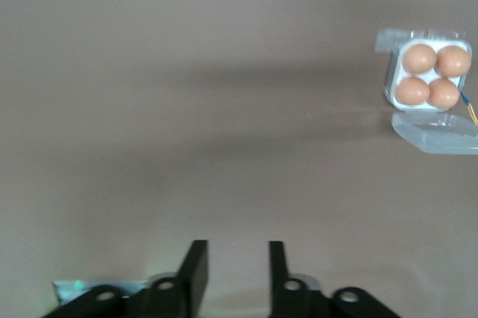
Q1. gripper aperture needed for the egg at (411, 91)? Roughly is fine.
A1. 2 inches

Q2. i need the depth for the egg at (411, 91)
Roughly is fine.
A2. 18 inches

